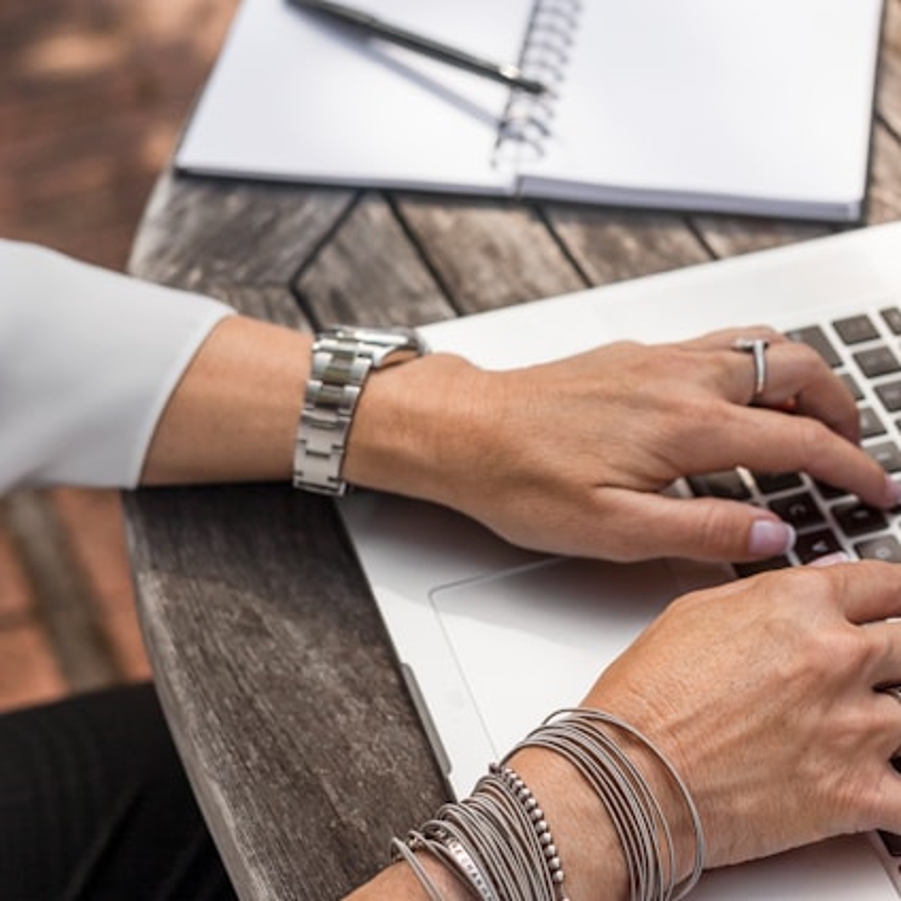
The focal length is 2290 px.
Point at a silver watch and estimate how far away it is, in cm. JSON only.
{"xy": [341, 396], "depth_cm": 82.1}
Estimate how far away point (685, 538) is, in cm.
78.4
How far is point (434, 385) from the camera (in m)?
0.821
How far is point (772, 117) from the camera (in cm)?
93.9
